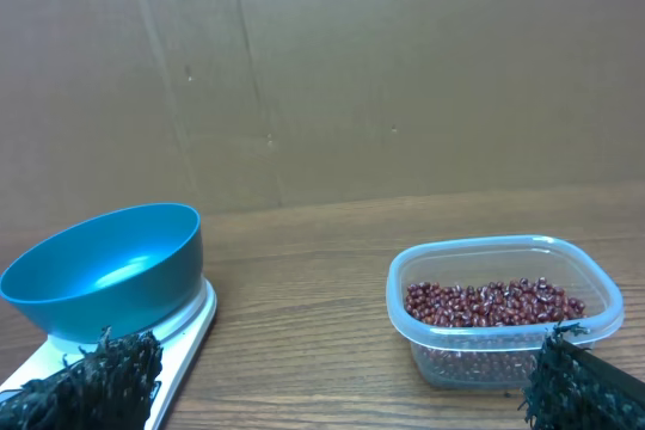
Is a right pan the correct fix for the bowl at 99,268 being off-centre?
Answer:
No
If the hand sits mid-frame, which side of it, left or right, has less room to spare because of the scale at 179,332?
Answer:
Left
